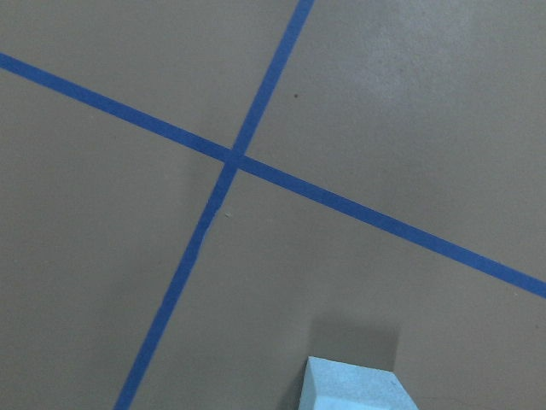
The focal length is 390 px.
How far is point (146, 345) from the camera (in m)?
0.275
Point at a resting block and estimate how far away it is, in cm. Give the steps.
Pixel: (334, 384)
Edges: (304, 383), (399, 383)
Apparent size = 399 - 304 = 95 px
Actual size: about 6.1 cm
Distance from the camera = focal length * actual size / apparent size = 390 * 6.1 / 95 = 25.0 cm
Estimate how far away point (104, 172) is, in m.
0.276
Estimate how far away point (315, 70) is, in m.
0.272
